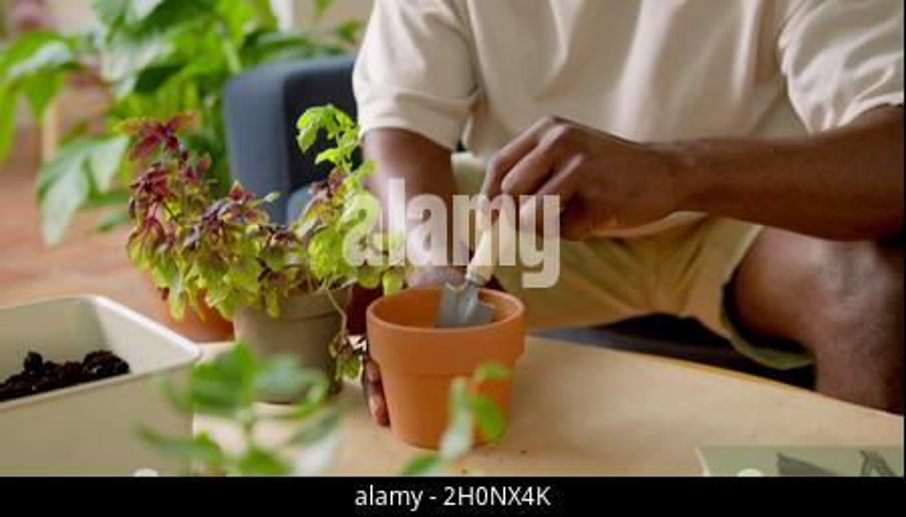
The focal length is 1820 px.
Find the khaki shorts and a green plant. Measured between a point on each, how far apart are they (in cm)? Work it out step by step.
Khaki shorts: at (639, 276), depth ≈ 230.9 cm
Green plant: at (300, 419), depth ≈ 114.0 cm
Gap in the image plane ≈ 34.1 cm
Depth gap = 230.9 − 114.0 = 116.9 cm
Straight-line distance = √(gap in the image plane² + depth gap²) = √(34.1² + 116.9²) = 121.8 cm
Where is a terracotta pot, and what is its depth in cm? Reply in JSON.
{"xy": [437, 357], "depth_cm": 155.9}
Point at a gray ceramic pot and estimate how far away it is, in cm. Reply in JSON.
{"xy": [294, 328], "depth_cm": 170.2}
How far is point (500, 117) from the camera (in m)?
2.28
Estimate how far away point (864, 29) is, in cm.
200.4
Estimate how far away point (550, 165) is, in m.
1.73
